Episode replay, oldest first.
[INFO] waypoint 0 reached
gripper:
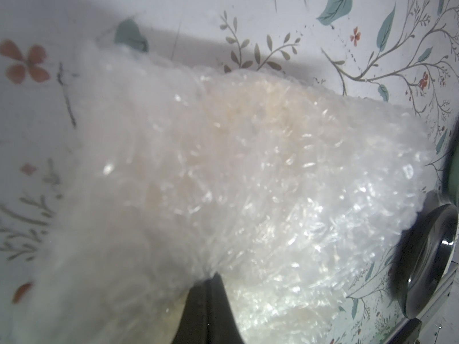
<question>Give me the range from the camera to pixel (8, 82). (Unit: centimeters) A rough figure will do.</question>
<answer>5 cm</answer>
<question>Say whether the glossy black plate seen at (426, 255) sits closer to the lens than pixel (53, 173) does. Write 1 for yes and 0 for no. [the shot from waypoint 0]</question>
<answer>0</answer>
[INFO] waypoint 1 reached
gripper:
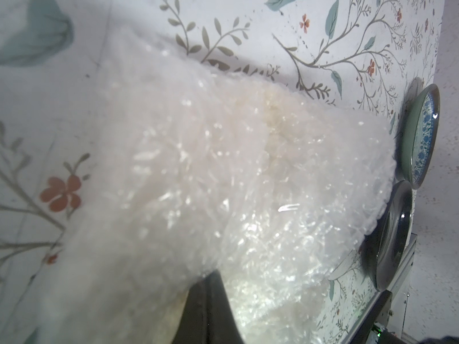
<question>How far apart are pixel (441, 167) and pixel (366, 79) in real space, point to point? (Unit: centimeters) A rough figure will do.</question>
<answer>41 cm</answer>
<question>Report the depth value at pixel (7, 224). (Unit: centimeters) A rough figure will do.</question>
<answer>6 cm</answer>
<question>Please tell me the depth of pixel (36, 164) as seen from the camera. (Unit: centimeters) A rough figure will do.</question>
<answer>6 cm</answer>
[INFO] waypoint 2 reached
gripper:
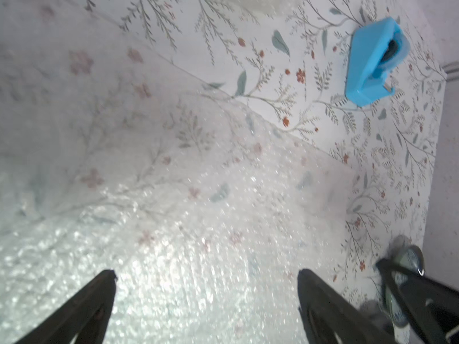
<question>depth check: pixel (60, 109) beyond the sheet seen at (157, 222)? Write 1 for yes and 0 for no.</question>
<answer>0</answer>
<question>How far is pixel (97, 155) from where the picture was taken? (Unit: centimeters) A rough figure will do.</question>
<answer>13 cm</answer>
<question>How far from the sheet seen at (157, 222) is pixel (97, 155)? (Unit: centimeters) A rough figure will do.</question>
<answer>7 cm</answer>
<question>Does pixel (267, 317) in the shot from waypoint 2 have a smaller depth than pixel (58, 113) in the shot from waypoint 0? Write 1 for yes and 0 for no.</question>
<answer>0</answer>
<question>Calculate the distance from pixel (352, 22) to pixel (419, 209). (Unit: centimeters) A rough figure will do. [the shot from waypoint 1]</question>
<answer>50 cm</answer>
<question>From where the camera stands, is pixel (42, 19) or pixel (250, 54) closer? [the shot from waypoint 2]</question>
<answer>pixel (42, 19)</answer>
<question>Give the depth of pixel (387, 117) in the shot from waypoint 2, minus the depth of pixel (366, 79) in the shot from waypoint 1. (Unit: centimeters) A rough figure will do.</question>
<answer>15 cm</answer>
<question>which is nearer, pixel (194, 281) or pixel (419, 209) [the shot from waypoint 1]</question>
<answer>pixel (194, 281)</answer>
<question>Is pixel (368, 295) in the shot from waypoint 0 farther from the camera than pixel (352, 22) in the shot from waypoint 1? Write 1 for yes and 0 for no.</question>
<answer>1</answer>
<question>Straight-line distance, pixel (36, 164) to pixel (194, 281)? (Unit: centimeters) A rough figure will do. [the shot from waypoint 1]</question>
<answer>7 cm</answer>
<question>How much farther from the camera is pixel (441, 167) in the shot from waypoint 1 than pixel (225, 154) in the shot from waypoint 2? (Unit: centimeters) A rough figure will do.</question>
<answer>26 cm</answer>
